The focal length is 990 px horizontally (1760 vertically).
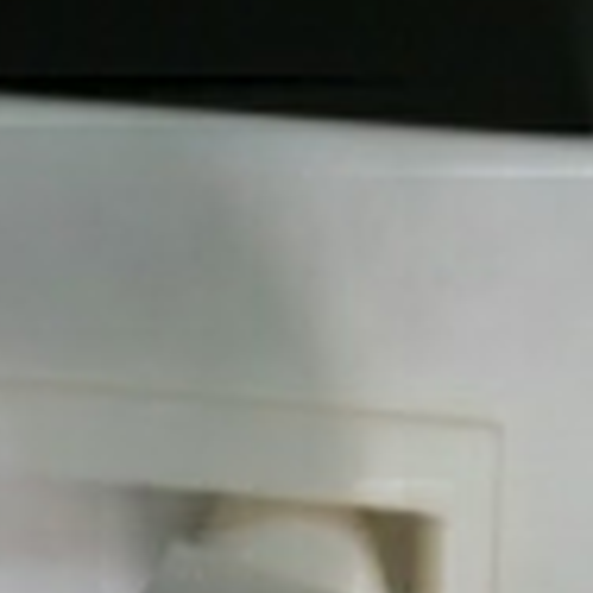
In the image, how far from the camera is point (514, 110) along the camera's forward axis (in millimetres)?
151

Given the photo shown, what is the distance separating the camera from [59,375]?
122 millimetres

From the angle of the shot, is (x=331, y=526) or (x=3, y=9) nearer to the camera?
(x=331, y=526)

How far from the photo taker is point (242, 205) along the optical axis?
122 millimetres

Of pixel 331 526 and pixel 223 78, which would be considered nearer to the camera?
pixel 331 526

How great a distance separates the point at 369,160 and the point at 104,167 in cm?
3.2

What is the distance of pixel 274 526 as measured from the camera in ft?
0.418

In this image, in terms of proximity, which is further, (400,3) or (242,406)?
(400,3)

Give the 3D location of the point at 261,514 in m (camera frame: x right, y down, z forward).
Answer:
(-0.005, 0.016, 0.129)

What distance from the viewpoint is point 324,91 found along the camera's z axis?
150mm

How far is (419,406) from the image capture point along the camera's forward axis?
0.407ft

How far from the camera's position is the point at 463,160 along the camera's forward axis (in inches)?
4.82

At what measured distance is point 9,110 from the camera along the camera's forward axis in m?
0.120

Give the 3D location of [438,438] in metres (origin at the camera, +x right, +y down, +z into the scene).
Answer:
(0.018, 0.010, 0.125)

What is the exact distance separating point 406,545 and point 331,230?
2.6 centimetres

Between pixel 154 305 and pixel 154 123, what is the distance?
0.013 metres

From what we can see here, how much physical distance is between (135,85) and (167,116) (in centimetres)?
3.0

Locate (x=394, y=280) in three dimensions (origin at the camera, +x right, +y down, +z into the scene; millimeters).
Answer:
(12, -1, 123)

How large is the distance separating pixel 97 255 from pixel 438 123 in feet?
0.182

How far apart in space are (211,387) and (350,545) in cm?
2.1

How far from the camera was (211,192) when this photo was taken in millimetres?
121
